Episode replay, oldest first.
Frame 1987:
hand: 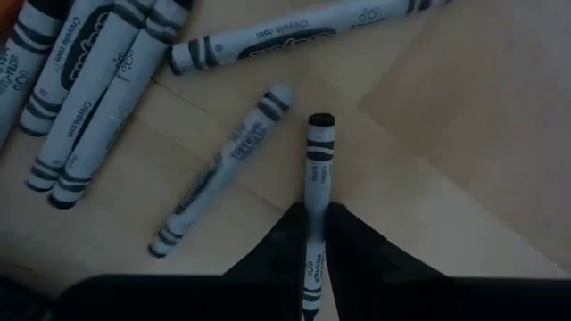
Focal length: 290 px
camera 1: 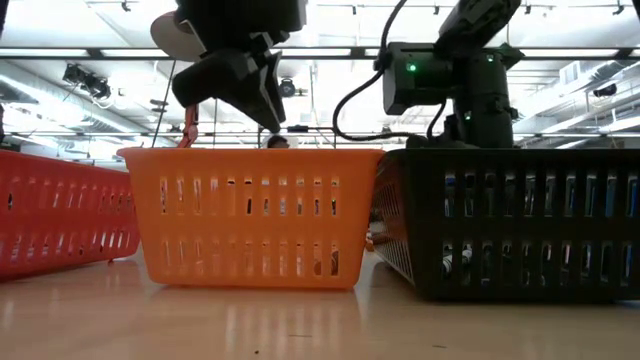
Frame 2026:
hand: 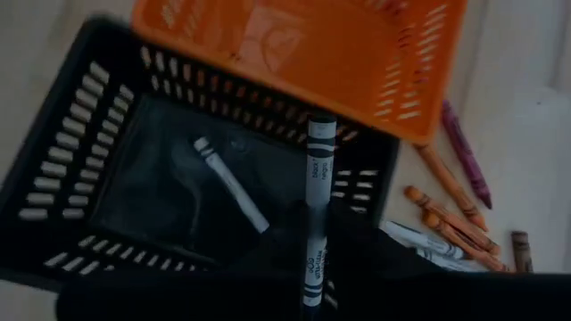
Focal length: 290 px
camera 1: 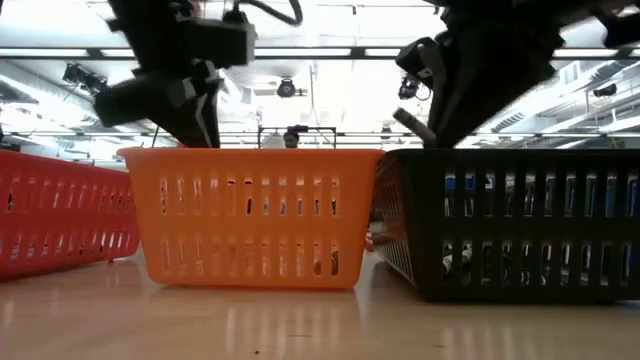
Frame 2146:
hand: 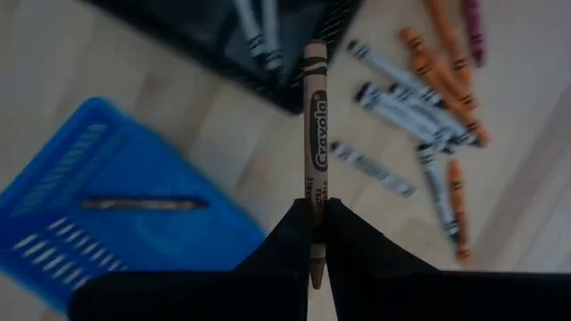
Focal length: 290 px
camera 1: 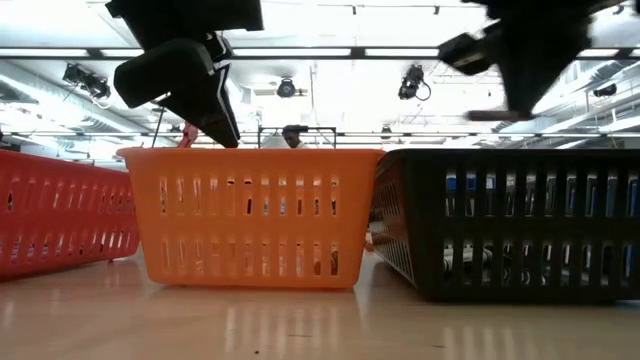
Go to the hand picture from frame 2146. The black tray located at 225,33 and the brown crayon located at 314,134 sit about 143 mm from each other.
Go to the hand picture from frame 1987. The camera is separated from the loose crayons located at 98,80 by 85 mm.
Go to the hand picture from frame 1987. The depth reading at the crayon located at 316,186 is 96 mm.
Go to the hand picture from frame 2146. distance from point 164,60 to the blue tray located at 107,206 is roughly 115 mm
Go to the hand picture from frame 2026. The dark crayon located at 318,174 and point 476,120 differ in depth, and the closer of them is the dark crayon located at 318,174.
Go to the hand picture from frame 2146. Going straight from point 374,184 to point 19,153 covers 263 mm.
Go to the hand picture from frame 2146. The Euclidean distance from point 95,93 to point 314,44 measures 178 mm.
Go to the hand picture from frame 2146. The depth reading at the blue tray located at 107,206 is 213 mm.
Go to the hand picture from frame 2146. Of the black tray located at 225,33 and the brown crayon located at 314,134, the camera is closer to the brown crayon.
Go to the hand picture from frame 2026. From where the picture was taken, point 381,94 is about 196 mm away.
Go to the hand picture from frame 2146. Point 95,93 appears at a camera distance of 204 mm.
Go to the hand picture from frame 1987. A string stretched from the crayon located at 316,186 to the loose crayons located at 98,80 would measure 73 mm.
